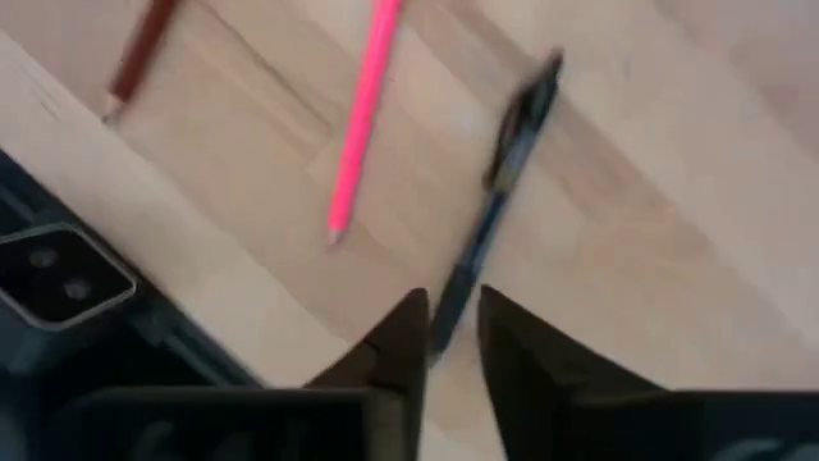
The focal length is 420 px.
is the pink pencil at column 365, row 115 right of my fingertips?
No
In the photo, is the pink pencil at column 365, row 115 further right or further left than the black pen at column 513, row 141?
Left
